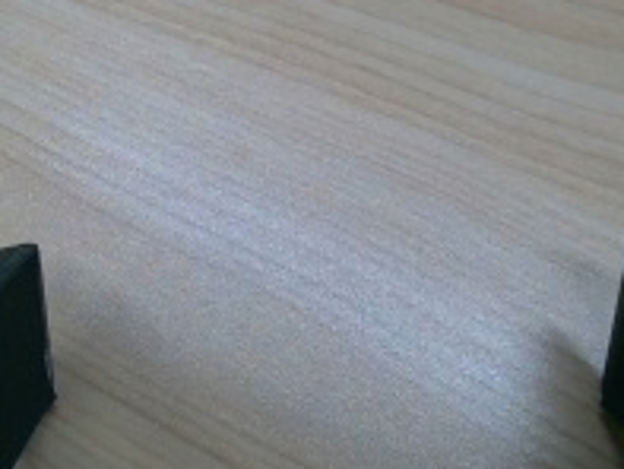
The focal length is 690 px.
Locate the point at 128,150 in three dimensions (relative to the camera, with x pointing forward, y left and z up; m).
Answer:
(0.120, 0.033, 0.015)

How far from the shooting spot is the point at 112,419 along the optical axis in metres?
0.098

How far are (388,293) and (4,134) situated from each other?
2.88 inches

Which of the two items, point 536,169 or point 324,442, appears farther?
point 536,169

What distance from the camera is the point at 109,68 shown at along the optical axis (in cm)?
12.8

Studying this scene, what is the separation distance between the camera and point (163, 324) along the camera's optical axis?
0.105m

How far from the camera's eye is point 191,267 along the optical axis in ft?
0.362

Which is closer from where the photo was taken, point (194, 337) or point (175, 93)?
point (194, 337)

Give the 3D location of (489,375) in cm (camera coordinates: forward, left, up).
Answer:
(10.5, -2.6, -2.1)

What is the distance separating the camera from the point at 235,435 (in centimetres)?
9.8

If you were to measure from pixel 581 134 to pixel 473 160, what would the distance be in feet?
0.068

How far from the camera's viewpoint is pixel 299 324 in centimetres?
10.7

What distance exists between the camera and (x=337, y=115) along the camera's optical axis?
126 millimetres

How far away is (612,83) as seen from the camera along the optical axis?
0.132 metres

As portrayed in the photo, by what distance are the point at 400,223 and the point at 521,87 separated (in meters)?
0.038

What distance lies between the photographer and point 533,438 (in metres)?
0.101

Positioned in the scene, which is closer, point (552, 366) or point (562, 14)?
point (552, 366)

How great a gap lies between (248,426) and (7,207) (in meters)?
0.055

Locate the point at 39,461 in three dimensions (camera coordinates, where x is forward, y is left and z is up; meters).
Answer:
(0.095, 0.039, -0.032)
